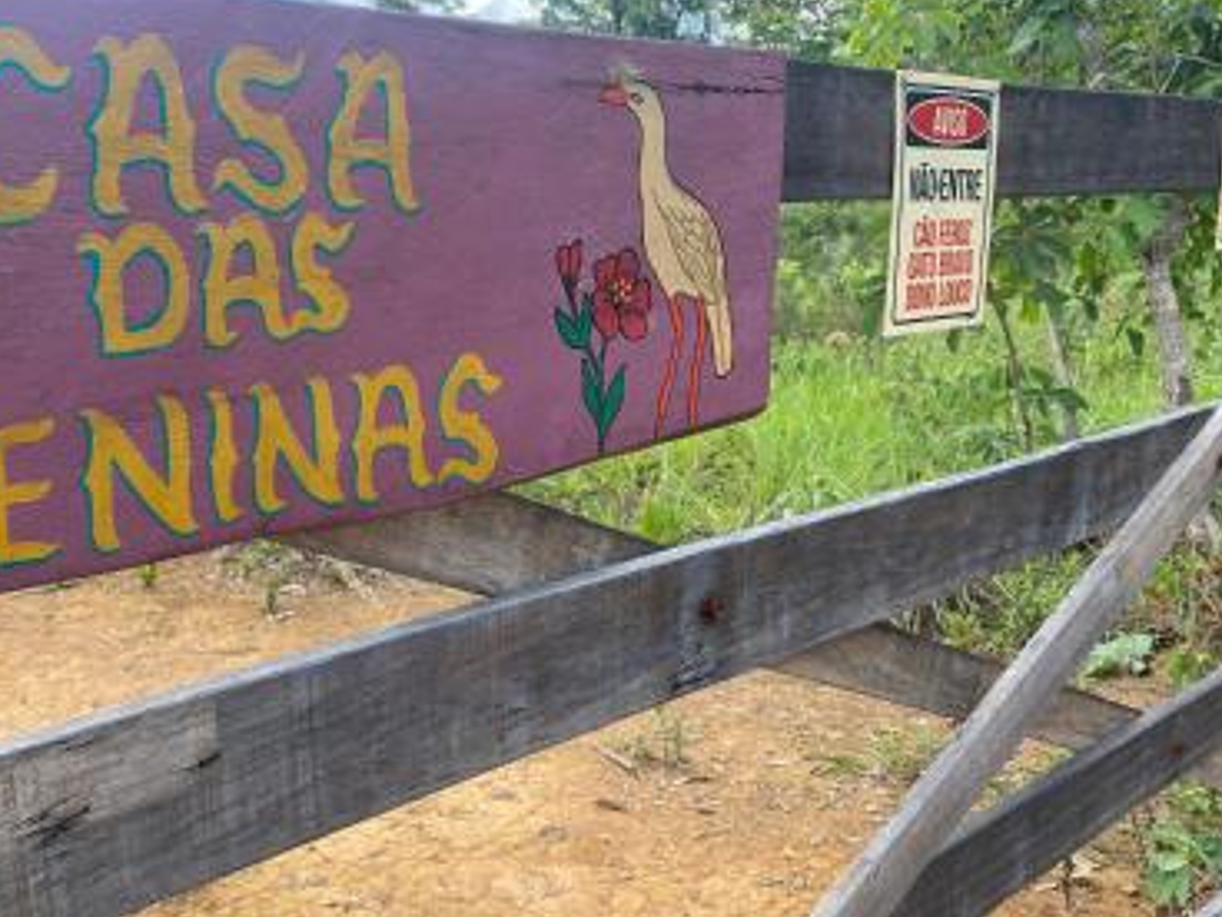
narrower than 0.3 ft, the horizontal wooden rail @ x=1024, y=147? No
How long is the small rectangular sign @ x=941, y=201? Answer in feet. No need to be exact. 1 ft
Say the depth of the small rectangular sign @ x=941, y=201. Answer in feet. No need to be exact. 8 ft
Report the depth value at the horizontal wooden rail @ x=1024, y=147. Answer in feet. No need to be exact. 8 ft
